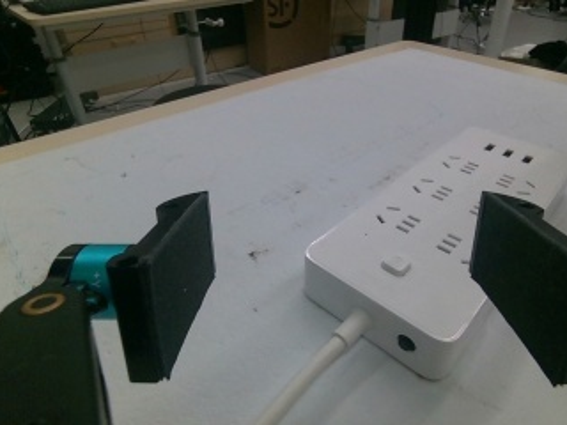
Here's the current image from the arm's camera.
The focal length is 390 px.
Need depth of point (566, 285) from the camera. -> 6.9 centimetres
Which lies at a shorter distance from the camera: the strip seen at (447, 234) or point (387, 103)? If it isn't there, say "N/A". -> the strip seen at (447, 234)
What distance is point (250, 94) from the camera at? -> 47.7 centimetres
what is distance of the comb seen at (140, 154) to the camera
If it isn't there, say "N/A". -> N/A
